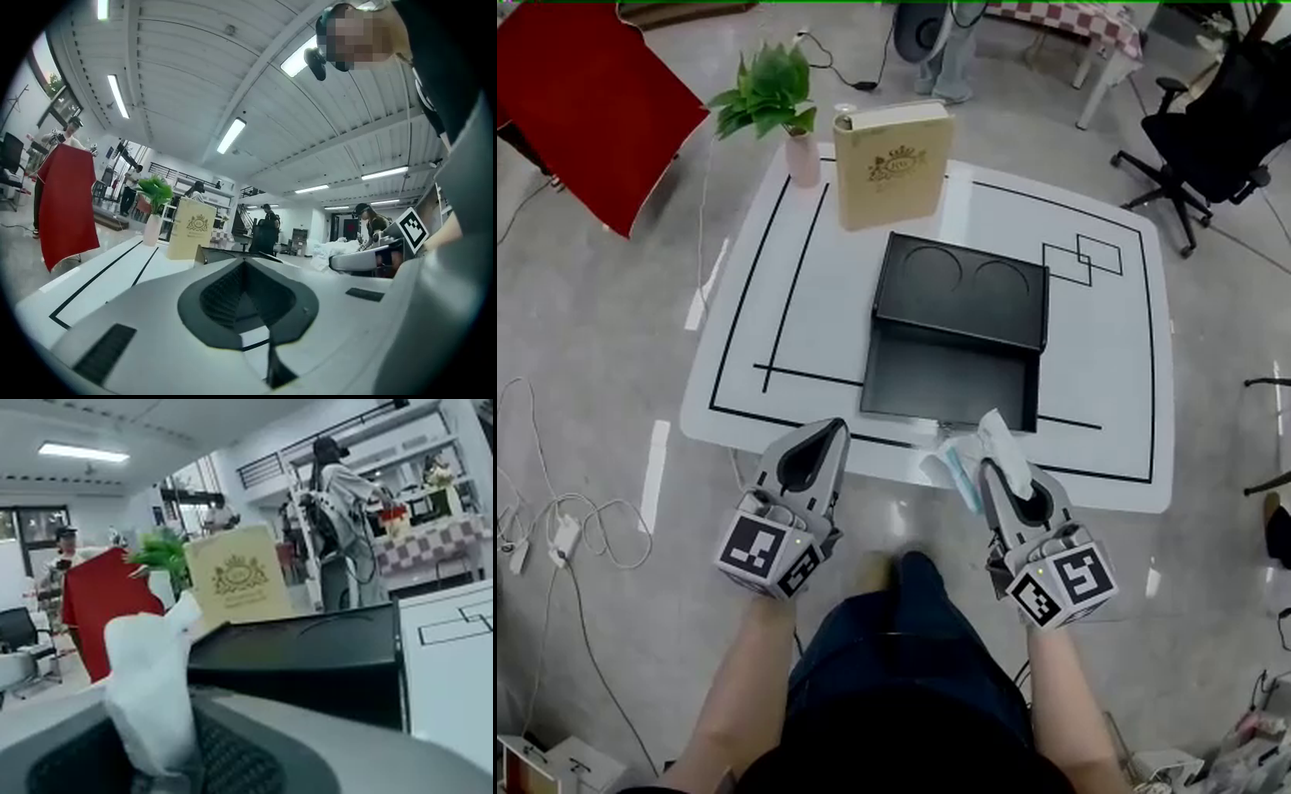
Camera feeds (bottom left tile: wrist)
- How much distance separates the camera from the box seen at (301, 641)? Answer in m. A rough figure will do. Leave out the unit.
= 0.3
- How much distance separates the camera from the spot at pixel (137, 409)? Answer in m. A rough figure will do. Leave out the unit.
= 2.7
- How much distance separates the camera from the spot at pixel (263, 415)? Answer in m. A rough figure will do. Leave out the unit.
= 3.8
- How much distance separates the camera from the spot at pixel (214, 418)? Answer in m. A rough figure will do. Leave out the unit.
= 3.7
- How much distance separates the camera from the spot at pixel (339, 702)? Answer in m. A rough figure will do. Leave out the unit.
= 0.3
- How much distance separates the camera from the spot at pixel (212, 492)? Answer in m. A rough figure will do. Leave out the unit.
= 5.7
